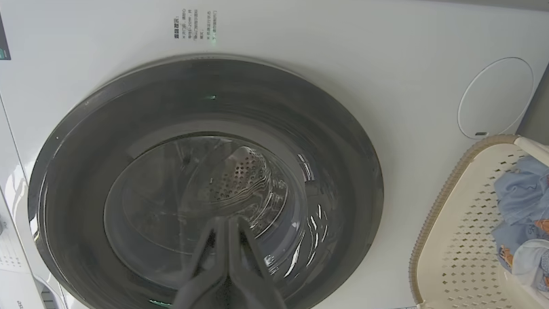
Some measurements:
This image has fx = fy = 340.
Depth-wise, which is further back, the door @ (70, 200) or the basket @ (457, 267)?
the basket

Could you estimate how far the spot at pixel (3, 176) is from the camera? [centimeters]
38.9 centimeters

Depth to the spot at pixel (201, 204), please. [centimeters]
51.4 centimeters

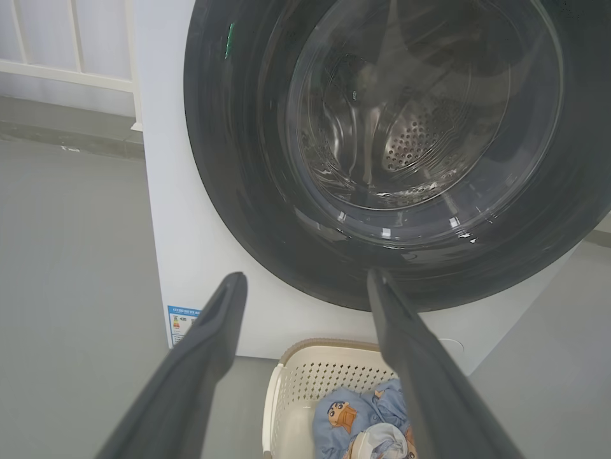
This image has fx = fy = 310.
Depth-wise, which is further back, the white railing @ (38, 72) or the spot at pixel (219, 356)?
the white railing @ (38, 72)

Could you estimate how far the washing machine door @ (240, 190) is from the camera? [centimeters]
36.1 centimeters

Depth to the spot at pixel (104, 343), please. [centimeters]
57.2 centimeters

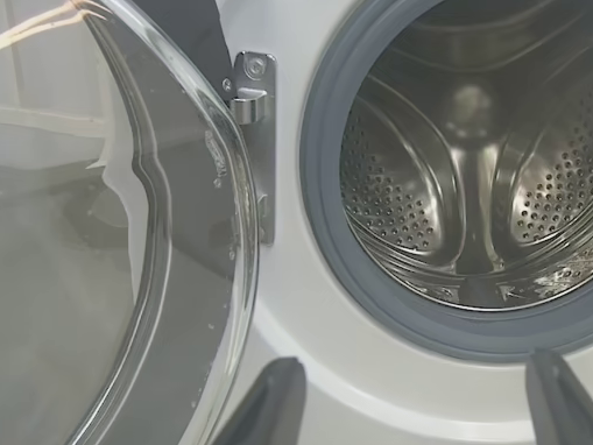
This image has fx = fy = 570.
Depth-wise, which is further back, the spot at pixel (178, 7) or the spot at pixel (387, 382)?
the spot at pixel (387, 382)

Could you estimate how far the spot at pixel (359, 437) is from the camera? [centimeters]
51.7 centimeters

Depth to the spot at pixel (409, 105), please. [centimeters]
77.3 centimeters

